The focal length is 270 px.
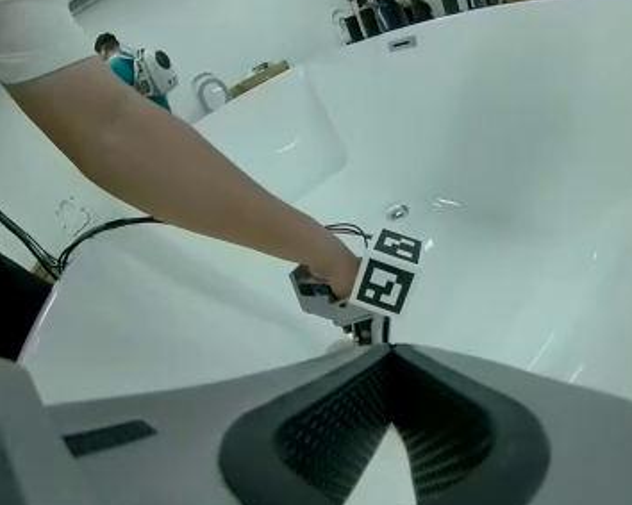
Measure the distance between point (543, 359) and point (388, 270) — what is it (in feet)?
1.017

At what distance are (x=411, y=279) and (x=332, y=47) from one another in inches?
155.65

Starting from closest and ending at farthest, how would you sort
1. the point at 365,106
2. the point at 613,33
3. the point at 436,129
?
the point at 613,33
the point at 436,129
the point at 365,106

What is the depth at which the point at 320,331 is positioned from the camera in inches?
23.57

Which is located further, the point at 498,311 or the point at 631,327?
the point at 498,311

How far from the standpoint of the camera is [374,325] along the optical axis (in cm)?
32.1

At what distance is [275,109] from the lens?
3.611 ft

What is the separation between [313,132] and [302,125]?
5.7cm

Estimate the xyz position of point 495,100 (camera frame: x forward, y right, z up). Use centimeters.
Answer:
(39.5, 33.8, 29.5)

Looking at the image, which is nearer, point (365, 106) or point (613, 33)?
point (613, 33)

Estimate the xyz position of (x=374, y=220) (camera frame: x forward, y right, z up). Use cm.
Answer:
(80.0, 17.1, 9.5)

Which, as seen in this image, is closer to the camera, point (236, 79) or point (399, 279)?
point (399, 279)

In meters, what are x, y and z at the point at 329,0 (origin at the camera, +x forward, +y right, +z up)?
(2.766, -0.042, 3.327)

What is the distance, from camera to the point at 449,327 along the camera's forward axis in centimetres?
46.3

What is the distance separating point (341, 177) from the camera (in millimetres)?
1084

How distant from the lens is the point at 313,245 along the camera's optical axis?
0.311 m

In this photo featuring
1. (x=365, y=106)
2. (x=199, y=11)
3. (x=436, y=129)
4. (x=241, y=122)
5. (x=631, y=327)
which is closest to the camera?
(x=631, y=327)

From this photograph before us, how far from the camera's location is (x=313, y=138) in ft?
3.794

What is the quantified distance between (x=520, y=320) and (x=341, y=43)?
4017 millimetres

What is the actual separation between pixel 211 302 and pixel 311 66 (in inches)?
38.67

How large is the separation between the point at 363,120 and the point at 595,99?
0.740m

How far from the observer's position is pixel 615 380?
0.224 meters

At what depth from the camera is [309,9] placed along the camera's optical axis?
277.3 cm
